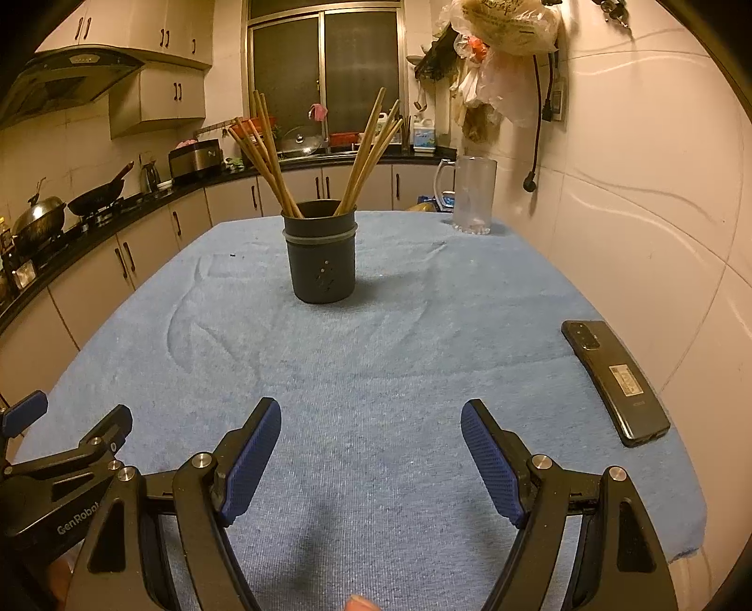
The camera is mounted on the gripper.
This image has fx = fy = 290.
<question>I'm curious how wide the dark holder @ (x=319, y=240) is.</question>
<answer>0.072 meters.</answer>
<question>Compute the depth of the dark holder @ (x=319, y=240) in camera coordinates.</question>
<answer>0.273 meters.</answer>
<question>which of the blue cloth and the black phone does the camera see from farther away</question>
<answer>The black phone.</answer>
<question>Give me the direct distance from the black phone @ (x=609, y=353) to the blue cloth @ (x=372, y=501).</question>
<answer>0.273 meters.</answer>
